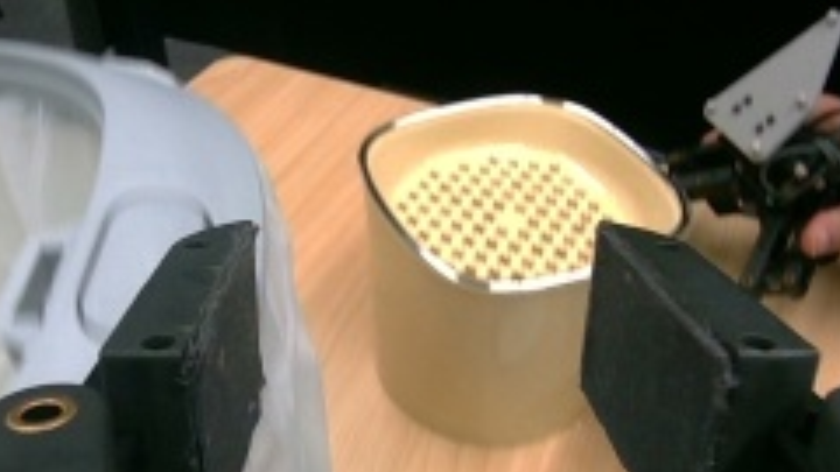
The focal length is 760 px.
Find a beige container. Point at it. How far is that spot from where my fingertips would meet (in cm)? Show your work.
Where the fingertips would meet: pixel (442, 318), depth ≈ 11.2 cm
Beige container: pixel (502, 173), depth ≈ 41.7 cm
Ahead = object depth - fingertip depth = 41.7 - 11.2 = 30.5 cm
Right of the fingertips ≈ 6.0 cm
Down from the fingertips ≈ -7.4 cm
Total distance = √(ahead² + right² + down²) = √(30.5² + 6.0² + (-7.4)²) = 32.0 cm
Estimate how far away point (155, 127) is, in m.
0.18
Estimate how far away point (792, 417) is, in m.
0.08
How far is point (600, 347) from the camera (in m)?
0.11
